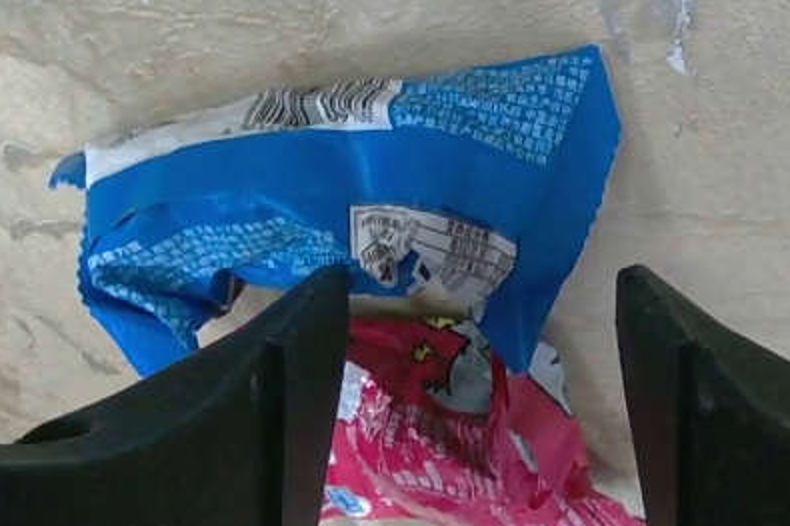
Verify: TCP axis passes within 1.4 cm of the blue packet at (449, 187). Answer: No
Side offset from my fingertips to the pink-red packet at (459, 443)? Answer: Left 0.5 cm
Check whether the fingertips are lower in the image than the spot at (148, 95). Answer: Yes
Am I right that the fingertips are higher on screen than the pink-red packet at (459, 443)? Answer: Yes
